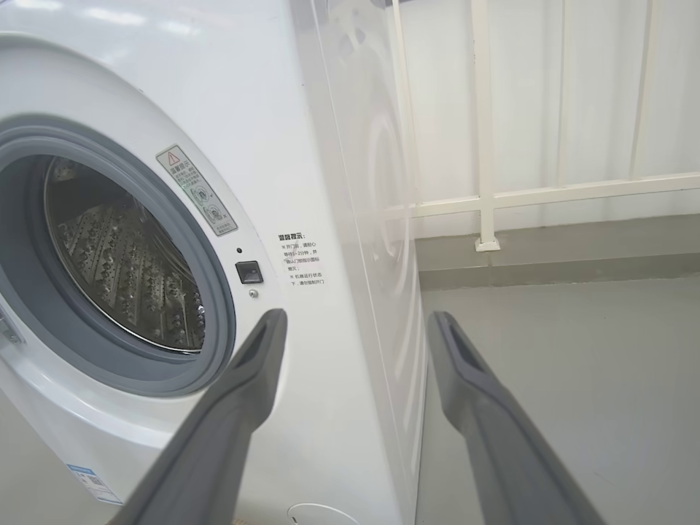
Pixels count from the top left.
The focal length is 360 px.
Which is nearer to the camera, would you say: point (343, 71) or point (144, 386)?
Point (343, 71)
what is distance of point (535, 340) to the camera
80.4 centimetres
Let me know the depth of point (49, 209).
45.6 centimetres
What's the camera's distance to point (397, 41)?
86.4 centimetres
